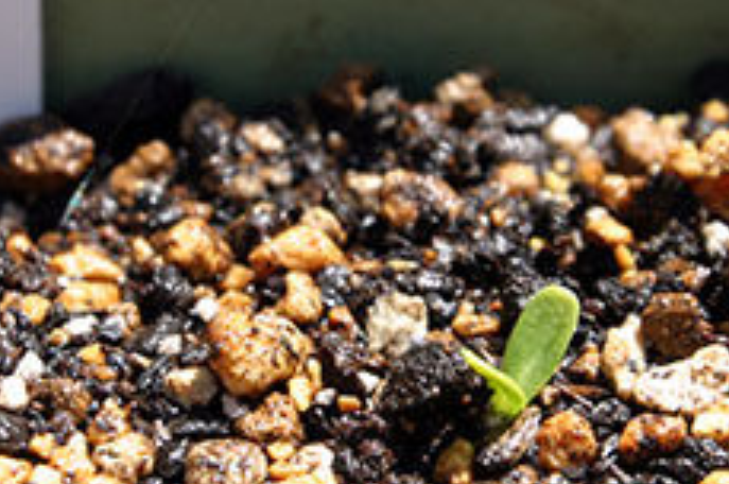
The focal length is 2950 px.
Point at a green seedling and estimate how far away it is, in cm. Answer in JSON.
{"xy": [530, 351], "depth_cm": 22.7}
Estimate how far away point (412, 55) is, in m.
0.262
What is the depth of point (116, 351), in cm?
23.8
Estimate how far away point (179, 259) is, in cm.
24.4
